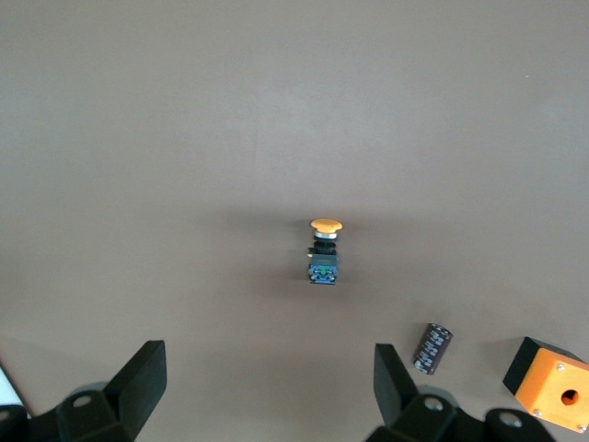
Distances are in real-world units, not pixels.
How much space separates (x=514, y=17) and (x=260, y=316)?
0.492m

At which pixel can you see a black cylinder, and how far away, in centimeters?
[432, 347], 46.7 centimeters

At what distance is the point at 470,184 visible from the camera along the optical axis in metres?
0.455

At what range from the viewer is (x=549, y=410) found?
1.421 feet

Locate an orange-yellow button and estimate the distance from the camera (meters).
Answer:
[323,246], 0.452 meters

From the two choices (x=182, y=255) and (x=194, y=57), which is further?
(x=182, y=255)

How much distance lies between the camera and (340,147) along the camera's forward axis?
1.488 feet

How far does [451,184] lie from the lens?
45.6 centimetres

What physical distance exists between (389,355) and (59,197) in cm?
50.4

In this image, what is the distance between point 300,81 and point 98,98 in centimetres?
26.0

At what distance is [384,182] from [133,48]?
0.359m

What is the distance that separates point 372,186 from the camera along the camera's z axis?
0.460m

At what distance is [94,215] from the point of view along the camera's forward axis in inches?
18.92

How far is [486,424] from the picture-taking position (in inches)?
3.81

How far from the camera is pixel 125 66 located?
0.447 m

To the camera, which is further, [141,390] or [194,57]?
[194,57]

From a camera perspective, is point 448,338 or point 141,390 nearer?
point 141,390

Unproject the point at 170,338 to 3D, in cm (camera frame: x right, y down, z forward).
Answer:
(-18.0, 16.5, 50.6)

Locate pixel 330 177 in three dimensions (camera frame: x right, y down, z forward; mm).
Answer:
(44, -58, 460)
